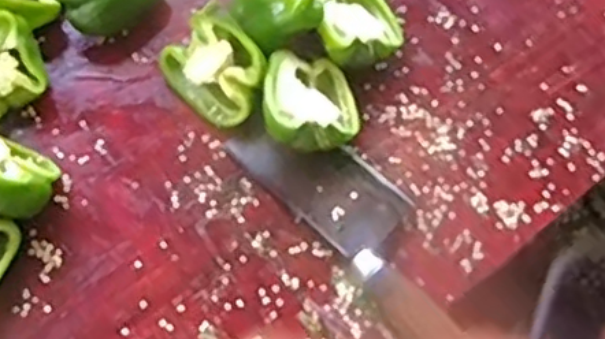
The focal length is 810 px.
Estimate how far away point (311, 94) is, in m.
0.559
